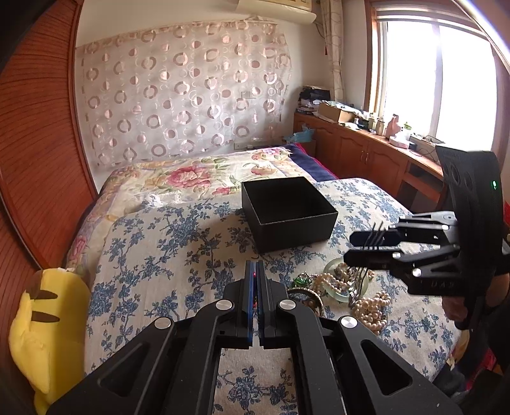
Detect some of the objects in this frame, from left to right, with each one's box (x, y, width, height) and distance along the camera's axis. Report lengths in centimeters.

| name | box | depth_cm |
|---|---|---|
| floral quilt | [66, 147, 249, 139] | 95.8 |
| floral quilt | [85, 179, 375, 236] | 27.5 |
| black open box | [241, 177, 97, 76] | 37.2 |
| blue plastic bag | [285, 124, 30, 19] | 185.9 |
| pearl necklace | [312, 270, 62, 26] | 24.1 |
| cardboard box | [318, 102, 37, 21] | 154.6 |
| pearl necklace | [353, 291, 38, 45] | 19.2 |
| pink bottle | [385, 114, 16, 25] | 120.1 |

